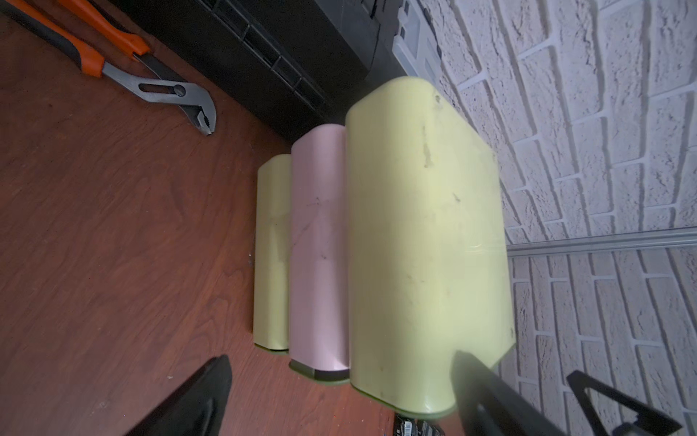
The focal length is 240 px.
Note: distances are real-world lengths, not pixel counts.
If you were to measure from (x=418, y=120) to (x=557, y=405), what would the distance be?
0.816 m

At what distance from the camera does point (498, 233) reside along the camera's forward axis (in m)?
0.252

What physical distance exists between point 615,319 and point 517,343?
0.225m

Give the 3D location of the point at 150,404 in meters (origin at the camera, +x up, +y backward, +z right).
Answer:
(-0.154, -0.218, -0.175)

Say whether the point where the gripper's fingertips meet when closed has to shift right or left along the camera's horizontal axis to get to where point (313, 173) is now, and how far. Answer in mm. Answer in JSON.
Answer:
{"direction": "left", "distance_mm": 28}

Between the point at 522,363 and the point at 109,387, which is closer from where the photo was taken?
the point at 109,387

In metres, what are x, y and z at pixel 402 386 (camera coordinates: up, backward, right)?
(-0.086, -0.136, 0.033)

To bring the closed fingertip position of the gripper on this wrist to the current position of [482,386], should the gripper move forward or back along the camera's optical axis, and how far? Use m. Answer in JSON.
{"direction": "back", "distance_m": 0.021}

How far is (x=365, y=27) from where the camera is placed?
246 mm

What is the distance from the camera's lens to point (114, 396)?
204 millimetres

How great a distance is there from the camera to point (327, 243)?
7.95 inches

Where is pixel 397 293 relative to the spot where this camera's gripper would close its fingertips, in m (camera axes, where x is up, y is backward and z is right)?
(0.010, -0.048, 0.031)

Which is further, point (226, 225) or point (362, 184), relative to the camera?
point (226, 225)

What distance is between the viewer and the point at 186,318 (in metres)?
0.246

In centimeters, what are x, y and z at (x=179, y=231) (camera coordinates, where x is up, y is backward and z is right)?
(-1.0, -25.4, -17.2)

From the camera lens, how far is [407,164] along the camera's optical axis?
0.499 ft

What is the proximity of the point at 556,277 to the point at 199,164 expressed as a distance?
928 millimetres

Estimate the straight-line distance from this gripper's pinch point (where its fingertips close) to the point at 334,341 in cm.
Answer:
10.2

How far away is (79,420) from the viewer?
0.620 feet

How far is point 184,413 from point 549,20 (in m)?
0.548

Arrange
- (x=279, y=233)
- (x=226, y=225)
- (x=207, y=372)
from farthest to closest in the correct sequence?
(x=226, y=225) → (x=279, y=233) → (x=207, y=372)

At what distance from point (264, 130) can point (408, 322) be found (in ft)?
0.992

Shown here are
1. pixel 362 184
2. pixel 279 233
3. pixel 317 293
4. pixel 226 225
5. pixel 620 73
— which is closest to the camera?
pixel 362 184

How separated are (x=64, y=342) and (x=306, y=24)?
315 mm

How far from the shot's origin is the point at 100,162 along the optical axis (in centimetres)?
22.0

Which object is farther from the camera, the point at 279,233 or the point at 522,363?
the point at 522,363

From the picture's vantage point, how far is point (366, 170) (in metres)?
0.168
